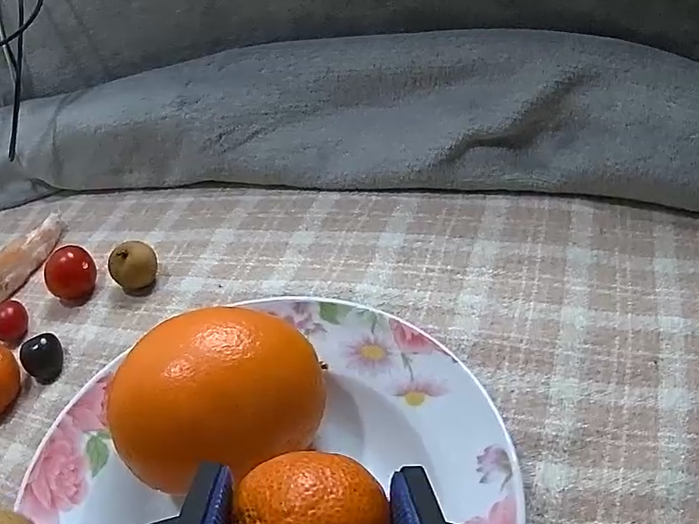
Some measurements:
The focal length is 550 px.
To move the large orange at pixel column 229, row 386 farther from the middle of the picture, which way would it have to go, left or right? Left.
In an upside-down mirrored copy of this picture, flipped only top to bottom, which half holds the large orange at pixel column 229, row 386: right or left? Left.
